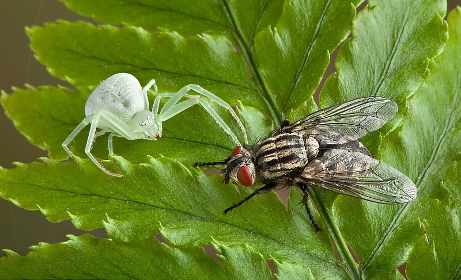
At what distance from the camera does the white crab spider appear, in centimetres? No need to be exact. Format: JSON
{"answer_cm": 5}
